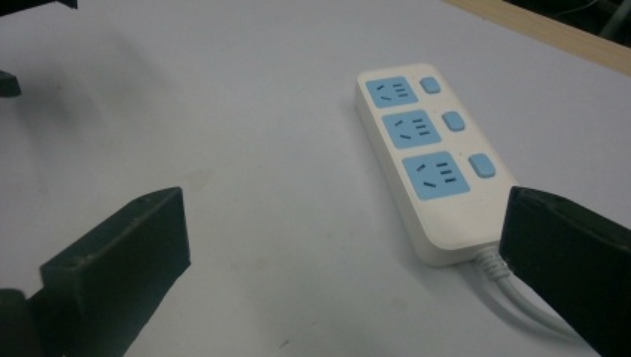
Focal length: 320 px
estimated depth of the spot at x=316, y=308 (metres) = 0.186
the power strip at x=424, y=149 camera depth (metres) = 0.219
the spot at x=479, y=165 distance from viewpoint (metres) = 0.206
Distance (the spot at x=316, y=308, the power strip at x=424, y=149) (metres) = 0.125
the spot at x=167, y=296 distance from viewpoint (metres) = 0.193
more remote of the spot at x=164, y=58 and the spot at x=459, y=133 = spot at x=164, y=58
the spot at x=499, y=188 depth (from camera) (metres) = 0.199
the spot at x=33, y=261 z-depth (metres) = 0.211
